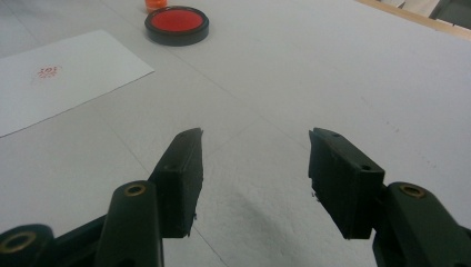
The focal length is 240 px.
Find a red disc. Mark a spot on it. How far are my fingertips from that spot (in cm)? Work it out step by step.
Where the fingertips would meet: pixel (254, 147), depth: about 11.2 cm
Red disc: pixel (176, 19), depth: about 26.4 cm
Ahead = object depth - fingertip depth = 26.4 - 11.2 = 15.2 cm
Right of the fingertips: about -7.4 cm
Down from the fingertips: about -13.1 cm
Total distance = sqrt(ahead^2 + right^2 + down^2) = sqrt(15.2^2 + (-7.4)^2 + (-13.1)^2) = 21.4 cm
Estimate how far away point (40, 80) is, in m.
0.202
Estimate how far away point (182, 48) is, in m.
0.249
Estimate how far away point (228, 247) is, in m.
0.126
